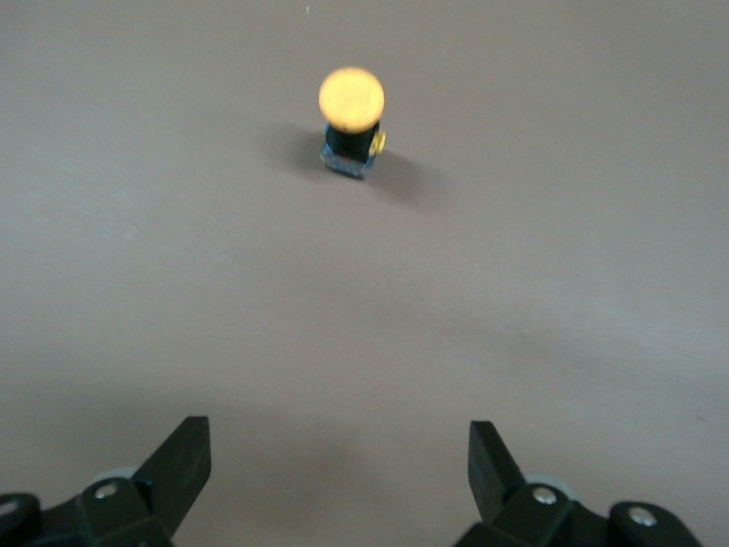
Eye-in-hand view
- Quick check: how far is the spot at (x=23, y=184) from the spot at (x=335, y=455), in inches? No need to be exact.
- About 11 in, straight-line.
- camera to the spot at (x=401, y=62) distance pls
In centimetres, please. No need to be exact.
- 34 cm from the camera.
